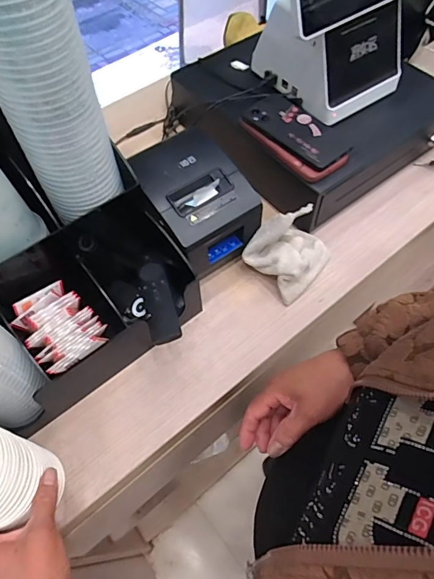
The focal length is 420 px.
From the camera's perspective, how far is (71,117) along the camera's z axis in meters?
0.39

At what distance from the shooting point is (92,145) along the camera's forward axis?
0.43 m

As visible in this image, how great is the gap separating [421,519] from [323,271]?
1.454 ft

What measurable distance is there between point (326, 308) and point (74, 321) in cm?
33.8

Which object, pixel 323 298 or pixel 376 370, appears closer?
pixel 376 370

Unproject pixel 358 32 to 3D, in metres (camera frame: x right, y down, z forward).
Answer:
(0.194, -0.353, 0.572)

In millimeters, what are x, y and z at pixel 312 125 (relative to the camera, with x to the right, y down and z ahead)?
(139, -238, 607)

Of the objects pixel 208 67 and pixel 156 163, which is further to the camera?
pixel 208 67

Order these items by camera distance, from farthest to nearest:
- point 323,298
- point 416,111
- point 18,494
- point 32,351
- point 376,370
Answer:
point 416,111 > point 323,298 > point 32,351 > point 18,494 > point 376,370

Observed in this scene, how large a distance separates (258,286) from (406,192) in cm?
30.8

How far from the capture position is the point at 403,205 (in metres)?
0.68

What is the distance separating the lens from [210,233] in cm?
53.6

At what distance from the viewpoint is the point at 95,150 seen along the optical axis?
437 mm

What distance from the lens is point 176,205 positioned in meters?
0.53

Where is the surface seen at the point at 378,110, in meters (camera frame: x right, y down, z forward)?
(0.249, -0.276, 0.645)

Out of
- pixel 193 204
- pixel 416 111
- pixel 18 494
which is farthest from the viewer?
pixel 416 111

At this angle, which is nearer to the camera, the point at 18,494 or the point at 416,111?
the point at 18,494

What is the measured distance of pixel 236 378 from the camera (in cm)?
53.6

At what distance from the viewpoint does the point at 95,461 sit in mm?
495

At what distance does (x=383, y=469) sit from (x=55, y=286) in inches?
15.54

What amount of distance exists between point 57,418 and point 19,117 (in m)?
0.35

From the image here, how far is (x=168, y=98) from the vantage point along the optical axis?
82.8 cm

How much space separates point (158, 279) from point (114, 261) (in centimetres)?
10.3
